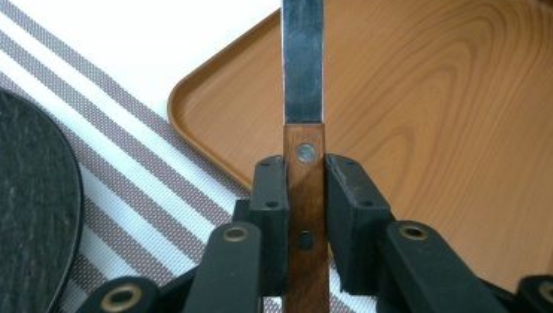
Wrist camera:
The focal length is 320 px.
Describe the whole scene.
A black gripper holds the riveted wooden handle of a metal-bladed utensil in the middle of the view. A wood-grain tray with rounded corners lies to the right, and part of a dark round object is at the left. Beneath them is a white surface and a striped cloth or mat.

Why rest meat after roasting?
Resting helps the meat keep its juices when it is cut.

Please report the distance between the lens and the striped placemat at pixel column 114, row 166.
20.0 cm.

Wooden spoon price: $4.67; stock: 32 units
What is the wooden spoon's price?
The wooden spoon costs $4.67.

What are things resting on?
They are on a white surface partly covered by a striped cloth or mat.

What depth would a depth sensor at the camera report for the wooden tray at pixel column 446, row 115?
24.9 cm.

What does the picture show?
A black gripper holds a wooden-handled utensil with a flat metal blade, near a wood-grain tray and a dark round object.

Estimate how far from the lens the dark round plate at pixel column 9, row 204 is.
17.2 cm.

